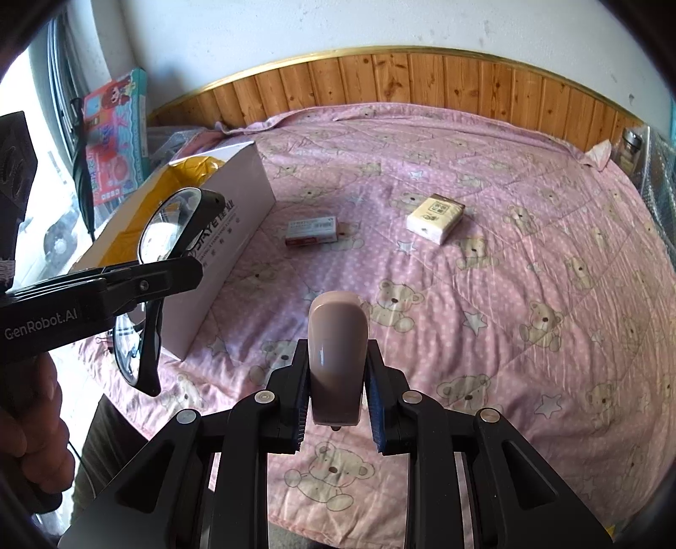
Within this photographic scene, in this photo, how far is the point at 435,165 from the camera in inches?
16.39

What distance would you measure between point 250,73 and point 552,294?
34.05 inches

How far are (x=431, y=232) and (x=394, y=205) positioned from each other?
8.2cm

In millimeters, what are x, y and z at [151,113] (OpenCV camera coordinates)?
(-751, -679, 702)

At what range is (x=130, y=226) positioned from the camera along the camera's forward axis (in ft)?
1.097

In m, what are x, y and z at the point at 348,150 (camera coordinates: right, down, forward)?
(0.027, -0.269, 0.494)

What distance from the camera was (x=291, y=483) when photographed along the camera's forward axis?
0.157m

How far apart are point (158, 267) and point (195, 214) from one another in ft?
0.137

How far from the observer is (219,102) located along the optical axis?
65.0 cm

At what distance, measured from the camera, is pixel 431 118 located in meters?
0.533

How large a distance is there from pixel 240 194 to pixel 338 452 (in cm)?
31.6

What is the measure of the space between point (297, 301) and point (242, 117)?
0.732m

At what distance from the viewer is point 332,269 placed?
0.297 m

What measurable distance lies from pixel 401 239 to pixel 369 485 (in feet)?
0.873

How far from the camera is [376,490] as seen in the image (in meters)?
0.147

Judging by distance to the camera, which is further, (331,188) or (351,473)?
(331,188)

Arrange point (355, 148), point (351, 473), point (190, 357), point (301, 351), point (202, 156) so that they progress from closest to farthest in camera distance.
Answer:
1. point (301, 351)
2. point (351, 473)
3. point (190, 357)
4. point (202, 156)
5. point (355, 148)

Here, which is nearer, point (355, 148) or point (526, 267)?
point (526, 267)

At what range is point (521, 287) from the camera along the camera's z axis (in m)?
0.234

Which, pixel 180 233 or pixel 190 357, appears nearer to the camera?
pixel 180 233

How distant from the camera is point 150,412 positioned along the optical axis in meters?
0.204

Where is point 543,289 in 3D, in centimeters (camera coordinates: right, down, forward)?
(23.6, 1.2, 22.6)

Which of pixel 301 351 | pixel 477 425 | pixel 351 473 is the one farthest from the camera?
pixel 351 473
